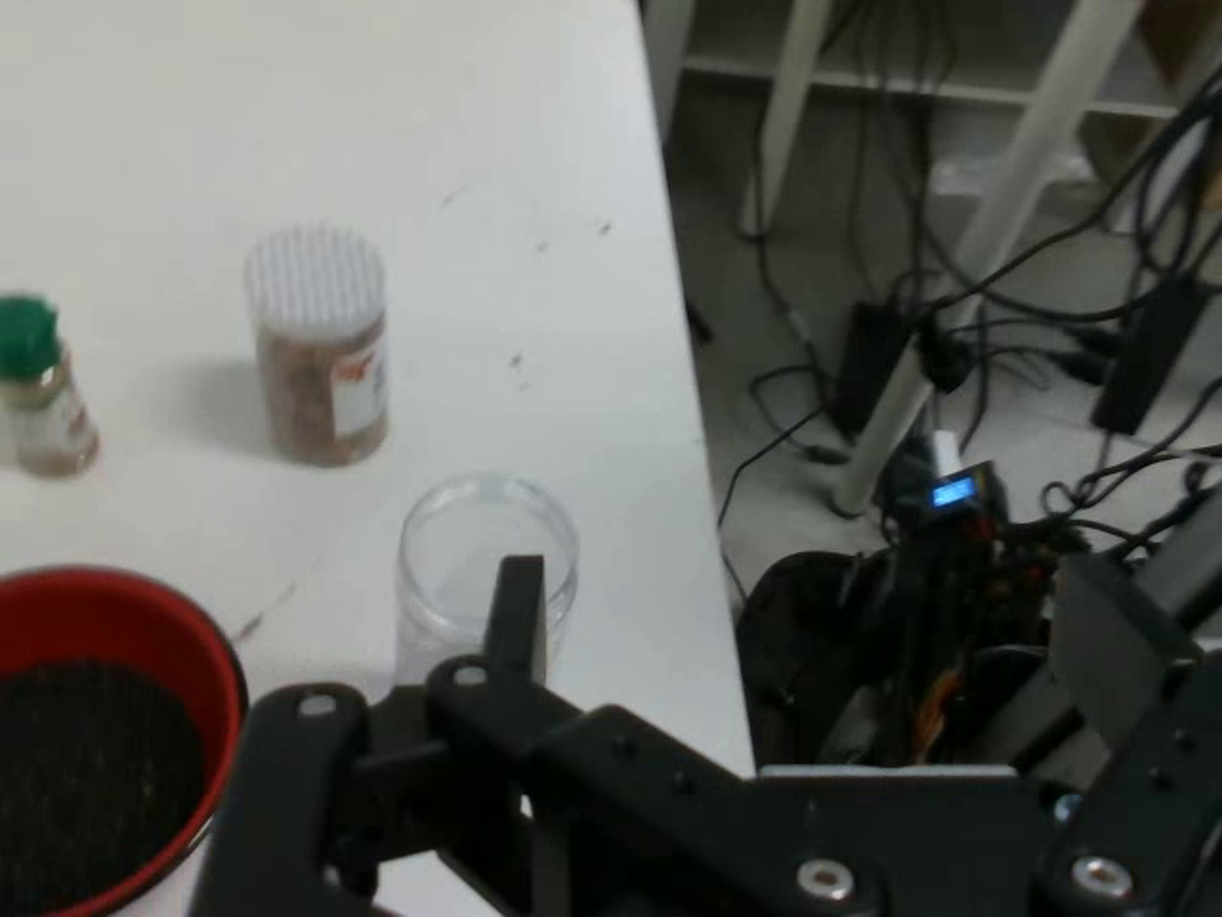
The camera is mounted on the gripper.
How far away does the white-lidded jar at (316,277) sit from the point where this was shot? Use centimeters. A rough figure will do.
54

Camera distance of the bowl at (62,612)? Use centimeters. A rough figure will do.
51

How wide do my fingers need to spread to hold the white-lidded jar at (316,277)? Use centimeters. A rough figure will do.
6

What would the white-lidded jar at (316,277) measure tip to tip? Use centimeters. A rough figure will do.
13

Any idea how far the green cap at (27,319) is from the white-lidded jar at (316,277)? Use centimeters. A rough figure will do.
13

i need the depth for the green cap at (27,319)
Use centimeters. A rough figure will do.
52

